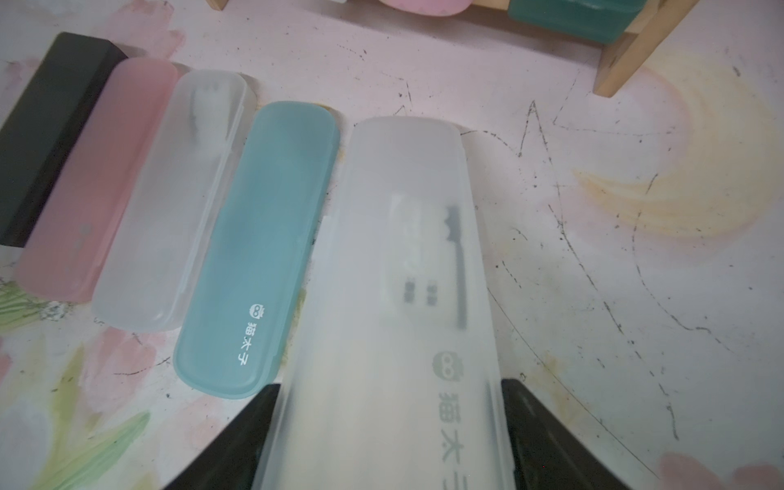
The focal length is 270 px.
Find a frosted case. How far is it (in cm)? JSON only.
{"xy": [159, 247], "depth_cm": 21.9}
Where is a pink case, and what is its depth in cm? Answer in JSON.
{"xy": [66, 249], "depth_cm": 22.4}
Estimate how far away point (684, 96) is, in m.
0.217
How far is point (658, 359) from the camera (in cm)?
17.8
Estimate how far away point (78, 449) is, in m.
0.204
